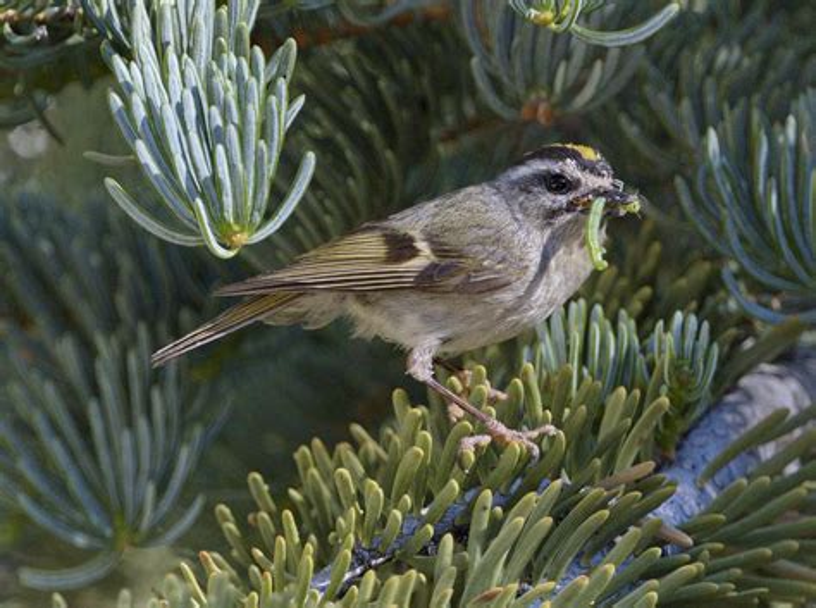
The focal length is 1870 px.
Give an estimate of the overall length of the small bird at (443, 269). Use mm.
93
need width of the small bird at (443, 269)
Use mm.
46
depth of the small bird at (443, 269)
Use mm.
351
